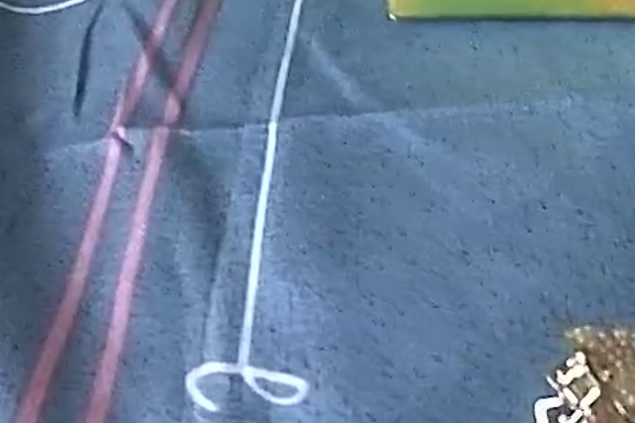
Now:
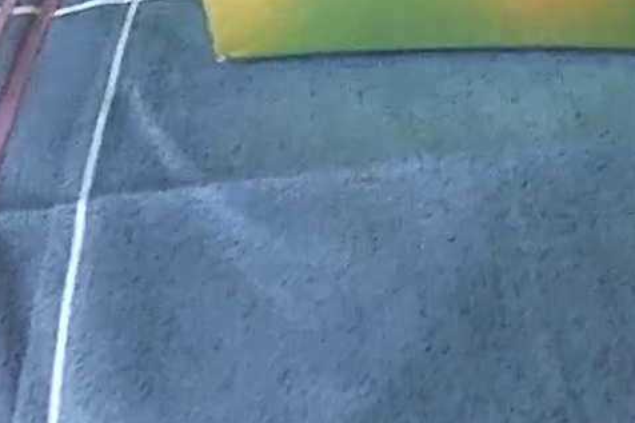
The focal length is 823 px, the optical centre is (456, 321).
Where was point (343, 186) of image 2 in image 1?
[506, 117]
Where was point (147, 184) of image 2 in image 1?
[331, 111]
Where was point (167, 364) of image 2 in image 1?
[358, 246]
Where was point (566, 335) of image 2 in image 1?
out of view
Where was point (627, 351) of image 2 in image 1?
out of view
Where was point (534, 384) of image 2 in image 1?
out of view
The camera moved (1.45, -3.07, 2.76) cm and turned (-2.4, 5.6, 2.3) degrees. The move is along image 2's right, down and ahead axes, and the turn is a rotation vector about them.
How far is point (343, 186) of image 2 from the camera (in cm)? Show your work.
Same point in image 1: (506, 117)
Lens distortion: small
Corrected for the turn = (506, 117) rotated by (2.4, -5.6, -2.3) degrees = (417, 80)
Parallax in y = 80 - 186 = -106 px
Pixels from centre = 80 - 321 = -241 px
Depth = (focal length * move down - pixels from centre * move ahead) / parallax = (823 * (-3.07) - (-241) * 2.76) / (-106) = (-2526.61 - (-665.16)) / (-106) = -1861.45 / (-106) = 17.6 cm
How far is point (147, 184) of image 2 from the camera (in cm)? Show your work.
Same point in image 1: (331, 111)
Lens distortion: too large to triangulate
Estimated depth: about 17.2 cm
